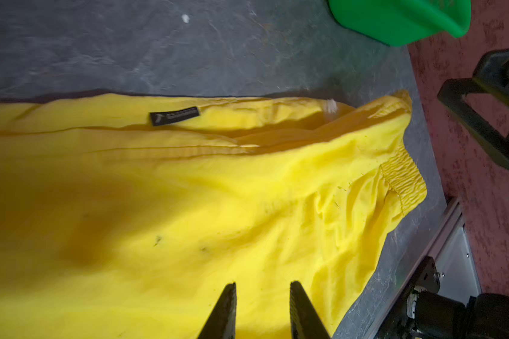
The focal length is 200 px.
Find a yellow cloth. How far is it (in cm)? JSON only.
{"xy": [130, 215], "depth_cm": 14.9}
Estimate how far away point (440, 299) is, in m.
0.318
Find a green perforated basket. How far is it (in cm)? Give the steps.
Position in the image: (396, 21)
Edge pixels: (339, 22), (469, 22)
Size in pixels = 469 - 339 = 130 px
Real size ≈ 20.5 cm
Distance from the camera = focal length · real size / size in pixels = 200 · 20.5 / 130 = 31.5 cm
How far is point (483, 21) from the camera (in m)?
0.376
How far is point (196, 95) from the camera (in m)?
0.193
